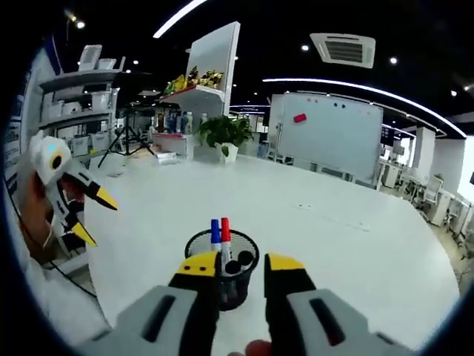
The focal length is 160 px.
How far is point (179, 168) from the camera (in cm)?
79.6
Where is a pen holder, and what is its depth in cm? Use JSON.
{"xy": [234, 285], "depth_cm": 14.7}
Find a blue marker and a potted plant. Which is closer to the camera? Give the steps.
Blue marker: at (215, 222), depth ≈ 20.0 cm
Potted plant: at (223, 133), depth ≈ 89.2 cm
Depths: 20.0 < 89.2
Closer to the camera: blue marker
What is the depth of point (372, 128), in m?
0.863
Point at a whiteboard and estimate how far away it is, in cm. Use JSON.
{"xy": [338, 136], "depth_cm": 106.0}
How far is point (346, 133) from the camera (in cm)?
101.2
